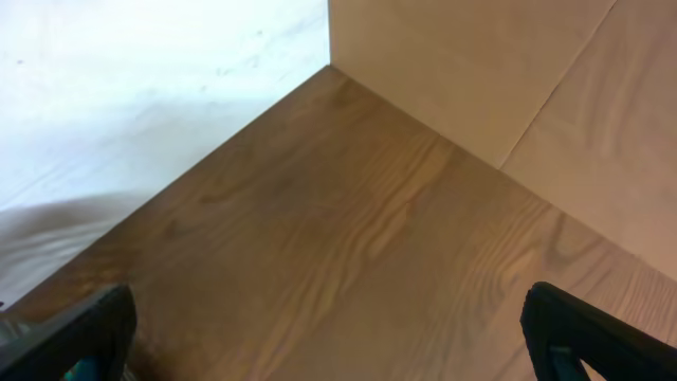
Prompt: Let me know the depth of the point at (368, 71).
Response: 666 mm from the camera.

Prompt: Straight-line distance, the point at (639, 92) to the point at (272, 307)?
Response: About 529 mm apart.

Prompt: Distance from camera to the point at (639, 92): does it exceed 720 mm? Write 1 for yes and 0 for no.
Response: 0

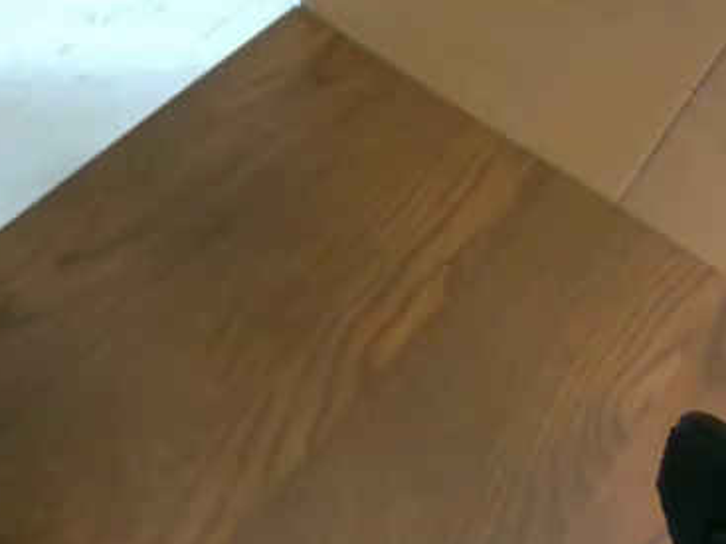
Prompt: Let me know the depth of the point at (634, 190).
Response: 596 mm from the camera.

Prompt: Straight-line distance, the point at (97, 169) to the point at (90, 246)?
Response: About 89 mm apart.

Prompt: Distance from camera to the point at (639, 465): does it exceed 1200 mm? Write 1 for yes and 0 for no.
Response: 0

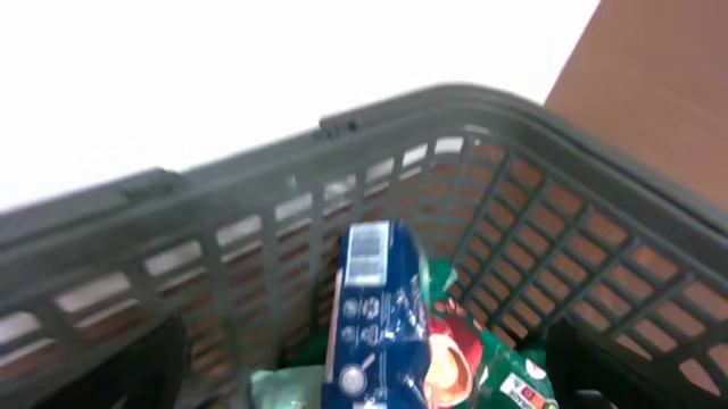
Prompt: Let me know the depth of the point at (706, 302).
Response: 223 mm from the camera.

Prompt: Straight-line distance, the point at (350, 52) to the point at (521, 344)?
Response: About 343 mm apart.

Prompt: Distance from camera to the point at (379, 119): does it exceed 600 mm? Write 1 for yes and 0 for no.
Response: 0

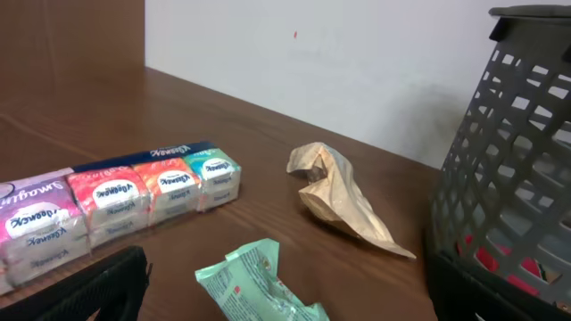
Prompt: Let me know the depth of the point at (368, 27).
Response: 522 mm from the camera.

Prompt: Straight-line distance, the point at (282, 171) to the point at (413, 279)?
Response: About 231 mm apart.

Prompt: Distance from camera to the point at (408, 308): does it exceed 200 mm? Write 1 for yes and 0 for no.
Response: 1

